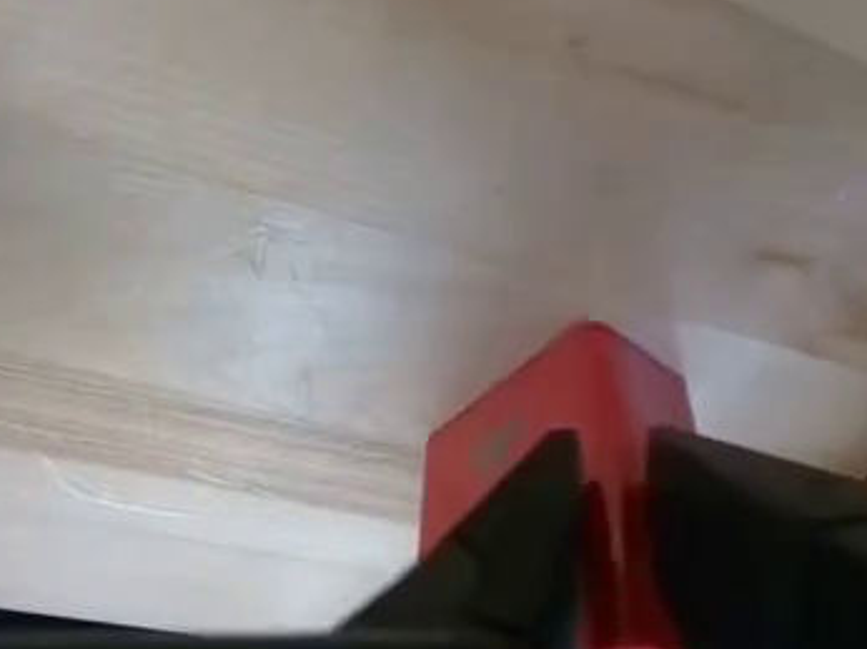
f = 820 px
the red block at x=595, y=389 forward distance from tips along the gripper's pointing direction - 0.012 m.
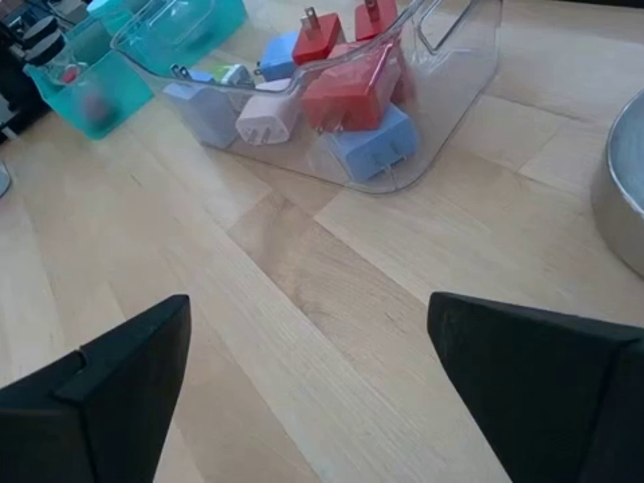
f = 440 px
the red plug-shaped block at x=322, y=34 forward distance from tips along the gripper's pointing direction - 0.239 m.
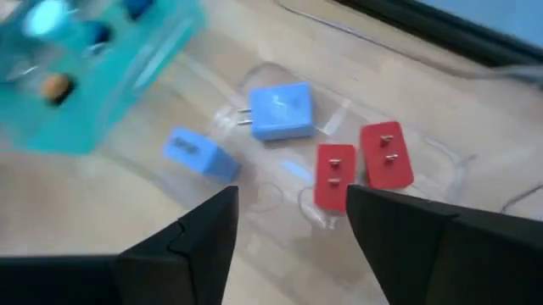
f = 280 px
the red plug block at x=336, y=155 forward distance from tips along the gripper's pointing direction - 0.086 m.
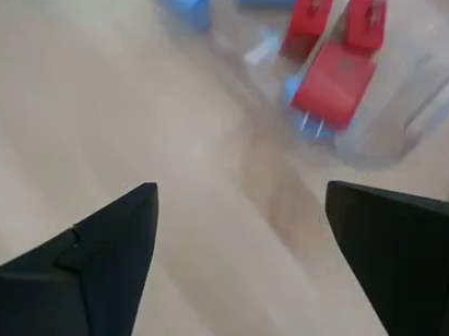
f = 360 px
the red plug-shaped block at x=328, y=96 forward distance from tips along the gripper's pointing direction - 0.165 m.
